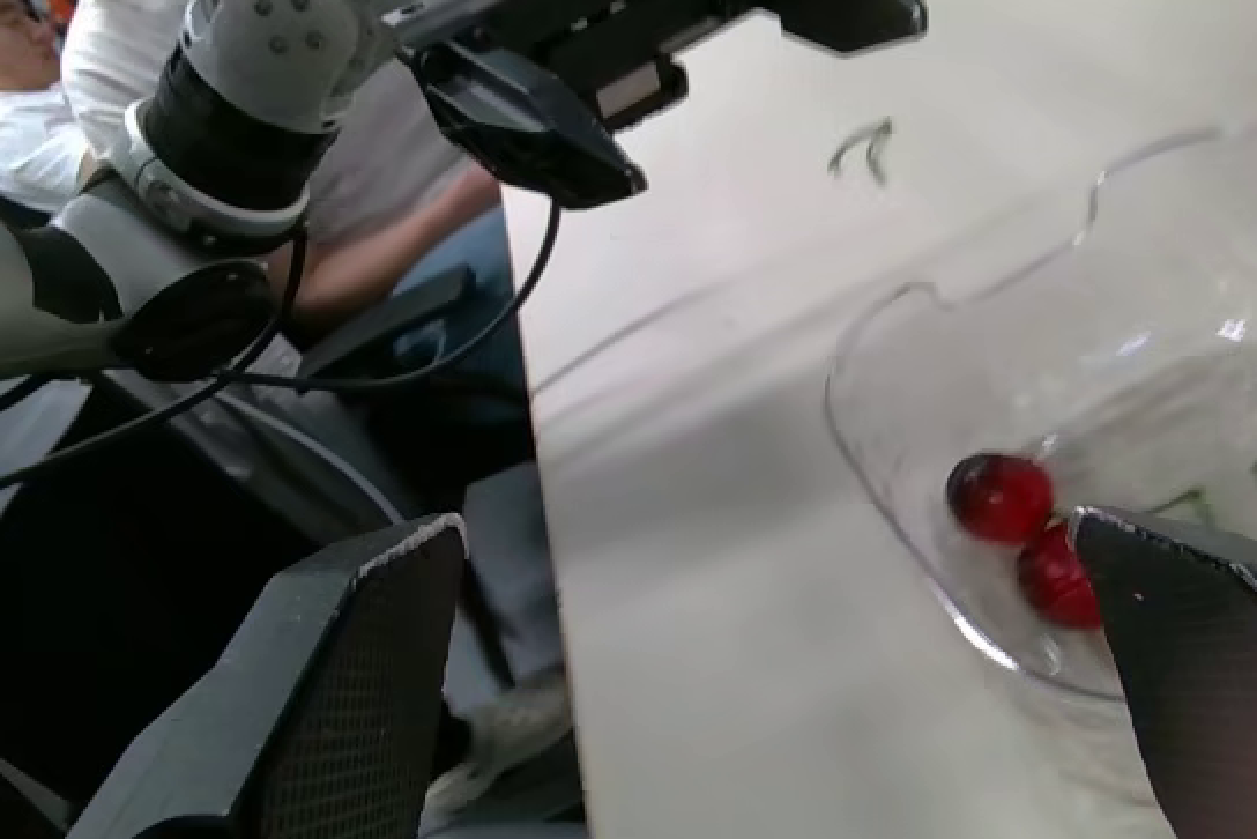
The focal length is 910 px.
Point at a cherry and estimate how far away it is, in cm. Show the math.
Position in the image: (999, 495)
Endpoints: (946, 489), (1053, 507)
Size in pixels = sqrt((1053 - 946)^2 + (507 - 489)^2) = 109 px
True size ≈ 3.1 cm
Distance from the camera = focal length * true size / size in pixels = 910 * 3.1 / 109 = 25.9 cm
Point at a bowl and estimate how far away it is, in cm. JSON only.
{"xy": [1209, 357], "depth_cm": 28.6}
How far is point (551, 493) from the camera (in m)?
0.407
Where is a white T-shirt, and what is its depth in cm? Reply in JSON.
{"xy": [112, 21], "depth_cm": 87.3}
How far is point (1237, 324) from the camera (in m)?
0.286
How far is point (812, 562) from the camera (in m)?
0.313
